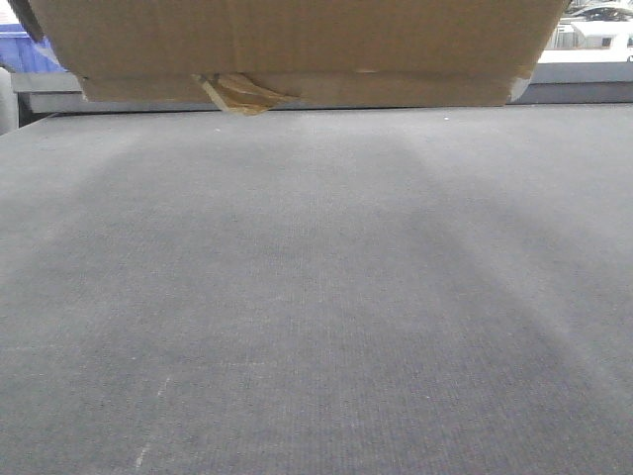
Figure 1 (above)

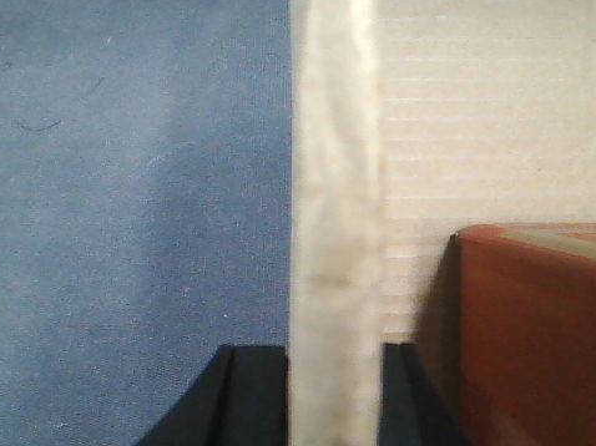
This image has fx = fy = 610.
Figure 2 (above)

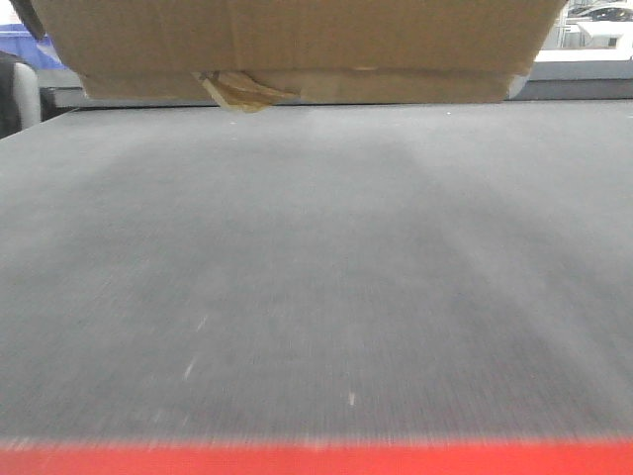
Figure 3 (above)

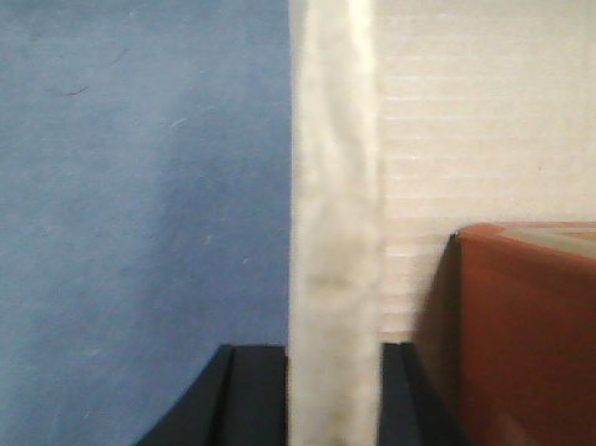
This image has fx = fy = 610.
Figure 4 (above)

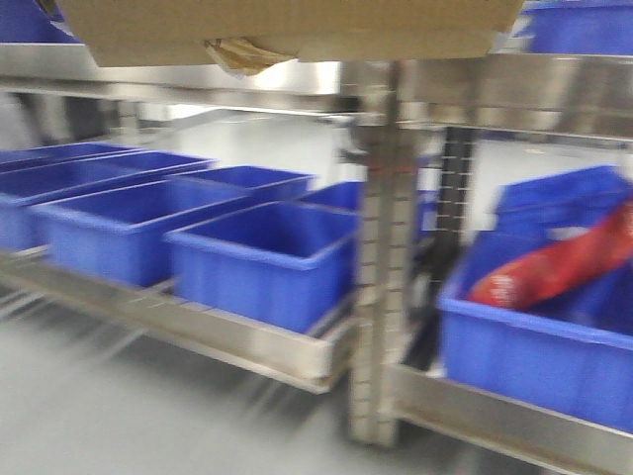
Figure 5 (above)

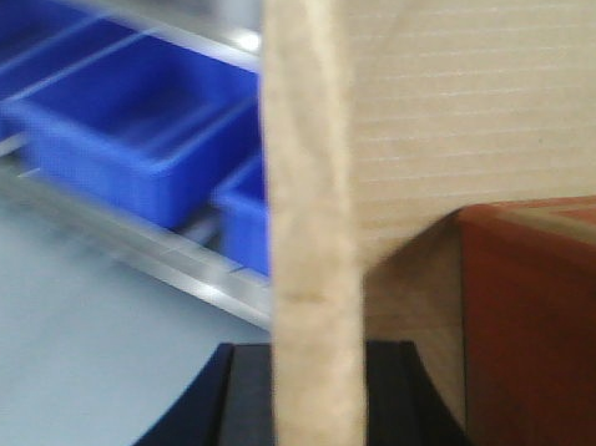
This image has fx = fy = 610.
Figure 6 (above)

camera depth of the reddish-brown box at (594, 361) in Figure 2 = 151 millimeters
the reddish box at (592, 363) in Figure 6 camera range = 126 millimeters
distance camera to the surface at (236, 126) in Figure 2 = 608 millimeters
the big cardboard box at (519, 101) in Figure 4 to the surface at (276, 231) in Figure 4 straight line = 367 millimeters
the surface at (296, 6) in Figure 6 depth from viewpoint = 64 millimeters
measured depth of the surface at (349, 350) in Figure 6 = 70 millimeters
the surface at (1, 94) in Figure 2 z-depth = 610 millimeters
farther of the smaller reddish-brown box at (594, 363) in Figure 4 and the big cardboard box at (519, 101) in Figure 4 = The big cardboard box
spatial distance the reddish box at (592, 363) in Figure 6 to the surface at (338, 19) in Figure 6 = 95 millimeters
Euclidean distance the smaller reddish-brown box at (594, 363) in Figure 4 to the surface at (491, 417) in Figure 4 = 65 millimeters
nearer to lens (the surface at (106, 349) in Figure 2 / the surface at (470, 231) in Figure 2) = The surface at (470, 231) in Figure 2
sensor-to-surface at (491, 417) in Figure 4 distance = 205 millimeters
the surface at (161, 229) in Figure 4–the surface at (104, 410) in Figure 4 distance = 171 millimeters
